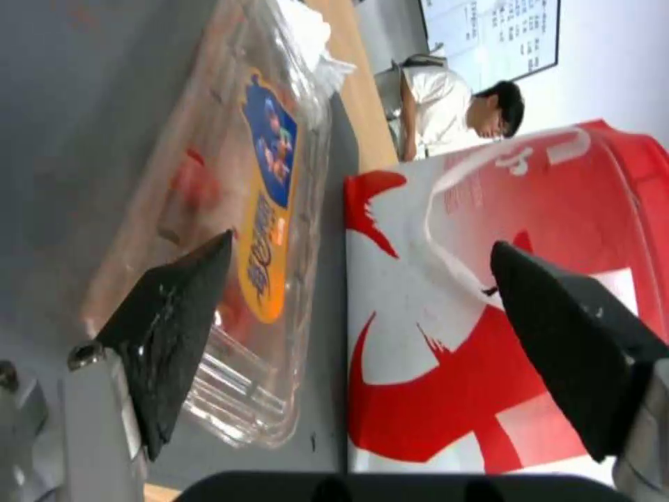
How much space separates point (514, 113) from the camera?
6.374 feet

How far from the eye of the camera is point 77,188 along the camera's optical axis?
0.452 feet

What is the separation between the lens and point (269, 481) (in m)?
0.05

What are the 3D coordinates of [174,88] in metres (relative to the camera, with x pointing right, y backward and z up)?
(-0.092, -0.194, 0.071)

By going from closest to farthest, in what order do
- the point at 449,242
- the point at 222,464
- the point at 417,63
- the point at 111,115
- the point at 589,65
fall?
the point at 111,115 → the point at 222,464 → the point at 449,242 → the point at 417,63 → the point at 589,65

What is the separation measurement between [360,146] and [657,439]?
0.52 meters

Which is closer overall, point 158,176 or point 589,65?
point 158,176

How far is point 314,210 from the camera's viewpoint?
342 millimetres

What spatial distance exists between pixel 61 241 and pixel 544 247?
0.29 m

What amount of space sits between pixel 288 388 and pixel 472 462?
15.0 cm

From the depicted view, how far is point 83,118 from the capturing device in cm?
14.4

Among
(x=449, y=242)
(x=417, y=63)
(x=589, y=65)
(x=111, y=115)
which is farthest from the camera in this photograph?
(x=589, y=65)

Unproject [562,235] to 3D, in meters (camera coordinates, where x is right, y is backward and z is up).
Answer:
(0.170, -0.248, 0.009)

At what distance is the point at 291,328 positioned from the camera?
274mm

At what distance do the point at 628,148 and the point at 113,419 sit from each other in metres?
0.33

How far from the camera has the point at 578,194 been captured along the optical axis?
0.25 meters

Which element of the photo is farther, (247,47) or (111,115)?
(247,47)

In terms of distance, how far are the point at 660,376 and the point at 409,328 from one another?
9.73 inches

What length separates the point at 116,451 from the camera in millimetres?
61

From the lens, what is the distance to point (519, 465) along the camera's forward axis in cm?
25.0

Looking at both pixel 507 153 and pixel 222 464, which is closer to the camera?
pixel 222 464

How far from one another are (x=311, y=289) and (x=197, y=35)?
176 mm

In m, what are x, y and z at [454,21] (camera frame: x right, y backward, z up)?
(1.007, -2.818, 1.451)
